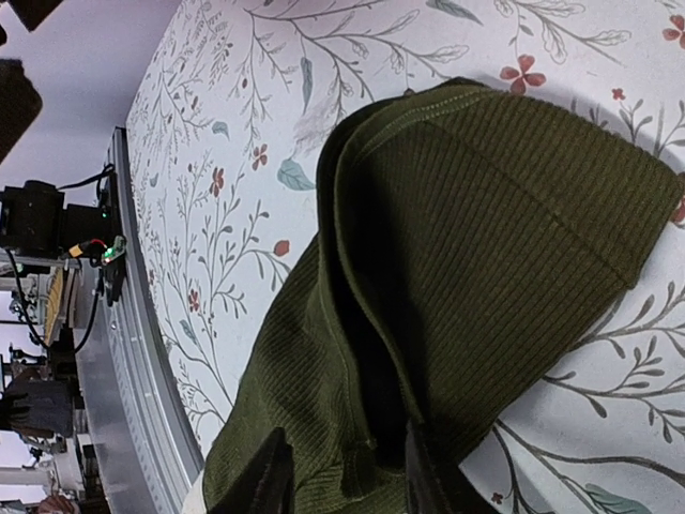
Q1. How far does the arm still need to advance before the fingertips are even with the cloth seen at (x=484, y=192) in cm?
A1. 2

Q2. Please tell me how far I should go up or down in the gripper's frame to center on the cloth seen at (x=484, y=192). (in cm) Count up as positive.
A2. 6

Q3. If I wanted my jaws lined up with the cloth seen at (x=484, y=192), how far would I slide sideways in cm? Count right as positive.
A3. 3

